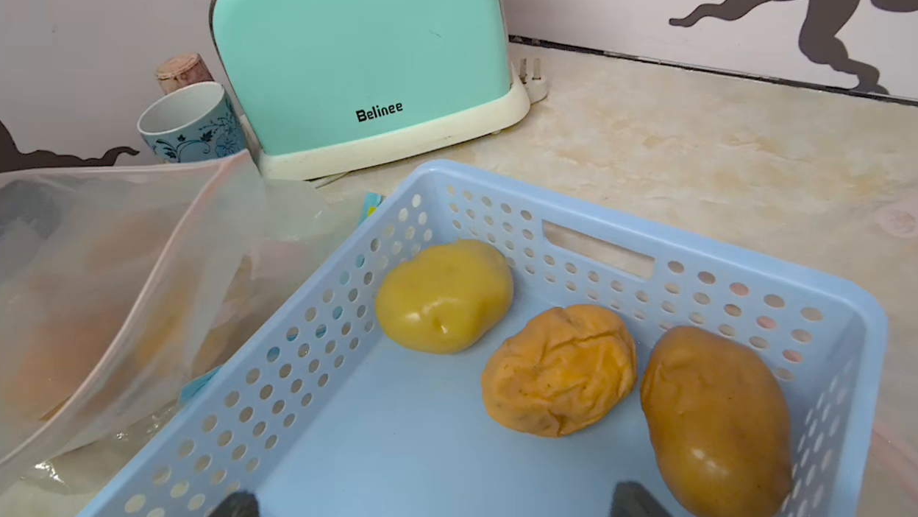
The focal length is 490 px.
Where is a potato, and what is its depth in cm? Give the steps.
Pixel: (714, 403)
Edge pixels: (653, 444), (787, 408)
Span in the image = sqrt((787 - 653)^2 + (444 - 408)^2) = 139 px
Actual span: about 6.1 cm
Depth = focal length * actual span / span in the image = 490 * 6.1 / 139 = 21.5 cm
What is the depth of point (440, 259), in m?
0.321
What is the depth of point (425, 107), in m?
0.454
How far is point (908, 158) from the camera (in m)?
0.364
